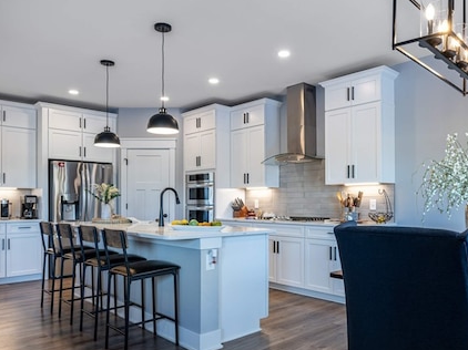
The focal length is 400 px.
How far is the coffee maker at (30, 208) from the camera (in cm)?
594.9
